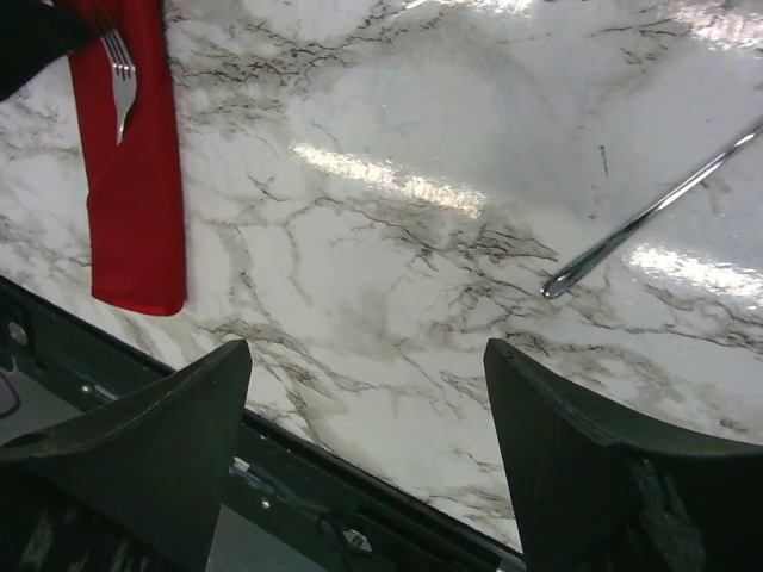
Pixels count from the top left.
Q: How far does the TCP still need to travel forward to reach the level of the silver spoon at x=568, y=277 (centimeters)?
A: That'd be 6.6 cm.
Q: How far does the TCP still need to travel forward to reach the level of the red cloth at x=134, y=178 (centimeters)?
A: That'd be 17.0 cm.
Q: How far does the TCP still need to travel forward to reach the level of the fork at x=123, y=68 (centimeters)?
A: That'd be 19.7 cm.
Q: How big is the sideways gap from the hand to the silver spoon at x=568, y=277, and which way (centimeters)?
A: About 9.4 cm to the right.
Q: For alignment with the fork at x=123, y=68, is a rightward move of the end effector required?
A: No
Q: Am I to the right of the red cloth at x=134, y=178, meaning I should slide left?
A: Yes
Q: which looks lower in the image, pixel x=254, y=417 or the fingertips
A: In the image, pixel x=254, y=417 appears lower than the fingertips.
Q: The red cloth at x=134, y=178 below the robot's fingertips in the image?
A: No.
